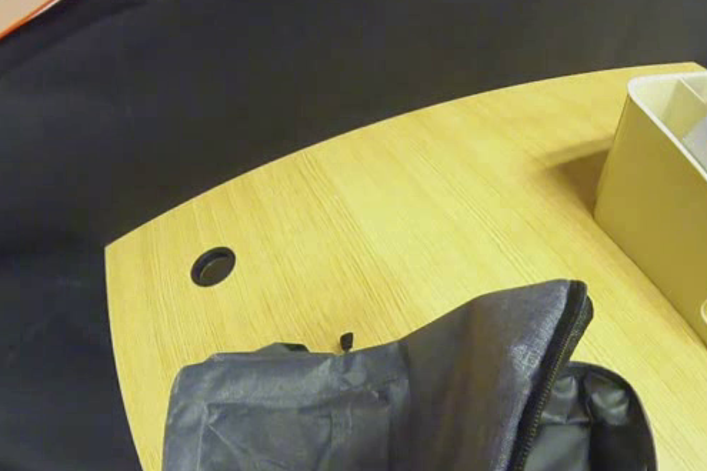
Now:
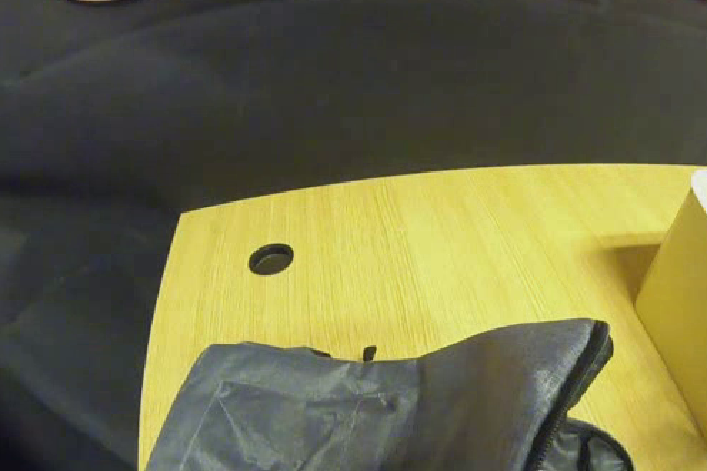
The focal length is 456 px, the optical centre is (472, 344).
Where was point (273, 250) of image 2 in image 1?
[212, 256]
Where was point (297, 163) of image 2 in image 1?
[208, 158]
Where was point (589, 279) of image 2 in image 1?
[541, 200]
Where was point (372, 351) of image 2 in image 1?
[349, 339]
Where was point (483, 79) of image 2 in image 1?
[377, 27]
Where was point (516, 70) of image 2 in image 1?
[409, 11]
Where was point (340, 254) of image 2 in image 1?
[282, 240]
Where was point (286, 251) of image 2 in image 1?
[226, 254]
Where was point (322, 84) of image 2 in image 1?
[210, 73]
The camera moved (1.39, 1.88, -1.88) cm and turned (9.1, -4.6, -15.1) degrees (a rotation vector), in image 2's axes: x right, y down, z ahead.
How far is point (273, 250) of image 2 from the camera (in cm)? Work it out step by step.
In image 1: (212, 256)
Lens distortion: too large to triangulate
Depth: about 51.2 cm
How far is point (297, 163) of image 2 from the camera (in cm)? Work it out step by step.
In image 1: (208, 158)
Lens distortion: too large to triangulate
Depth: about 53.3 cm
